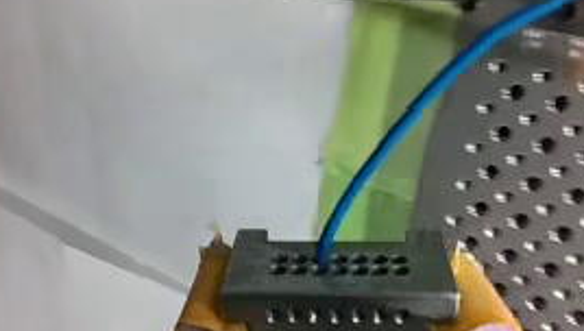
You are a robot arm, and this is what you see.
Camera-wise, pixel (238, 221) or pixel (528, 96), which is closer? pixel (528, 96)
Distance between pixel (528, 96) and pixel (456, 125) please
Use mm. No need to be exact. 36 mm
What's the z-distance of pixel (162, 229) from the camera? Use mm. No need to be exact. 421 mm
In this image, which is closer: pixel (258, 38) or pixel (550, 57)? pixel (550, 57)
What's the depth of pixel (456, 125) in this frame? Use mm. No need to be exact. 313 mm
